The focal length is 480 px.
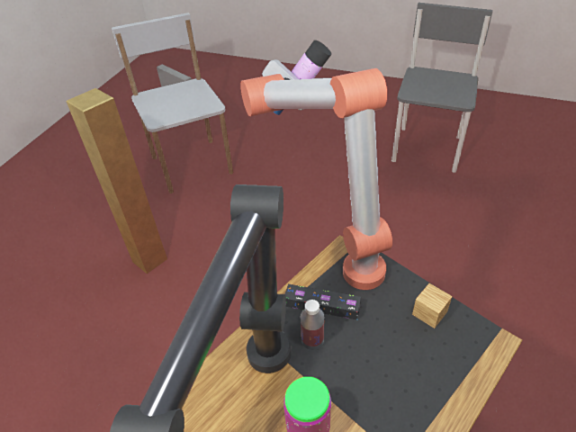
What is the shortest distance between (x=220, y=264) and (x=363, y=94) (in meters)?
0.44

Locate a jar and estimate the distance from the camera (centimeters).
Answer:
(307, 406), 87.3 centimeters

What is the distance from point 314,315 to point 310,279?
0.745 ft

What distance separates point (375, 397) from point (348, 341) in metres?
0.14

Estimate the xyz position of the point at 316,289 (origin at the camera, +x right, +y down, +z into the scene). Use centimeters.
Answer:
(7.1, 18.1, 117.7)

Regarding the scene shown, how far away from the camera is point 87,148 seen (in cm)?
199.7

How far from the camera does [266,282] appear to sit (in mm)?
912

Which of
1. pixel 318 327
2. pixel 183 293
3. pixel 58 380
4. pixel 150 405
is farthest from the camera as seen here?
pixel 183 293

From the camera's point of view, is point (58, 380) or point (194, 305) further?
point (58, 380)

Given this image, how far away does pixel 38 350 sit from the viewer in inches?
85.43

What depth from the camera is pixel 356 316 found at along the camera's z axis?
113.7 cm

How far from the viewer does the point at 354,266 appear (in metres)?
1.21

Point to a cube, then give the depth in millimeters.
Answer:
[431, 305], 1092 millimeters

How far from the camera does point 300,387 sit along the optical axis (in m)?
0.90

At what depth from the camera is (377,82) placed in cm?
95.0

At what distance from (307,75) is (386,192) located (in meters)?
1.64

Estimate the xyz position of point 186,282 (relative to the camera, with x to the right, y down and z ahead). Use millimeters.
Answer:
(-498, 328, 2403)

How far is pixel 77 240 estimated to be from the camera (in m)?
2.65

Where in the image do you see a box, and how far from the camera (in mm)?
[326,301], 1150 mm

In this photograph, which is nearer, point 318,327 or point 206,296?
point 206,296

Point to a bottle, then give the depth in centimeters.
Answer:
(312,326), 103.1 centimeters
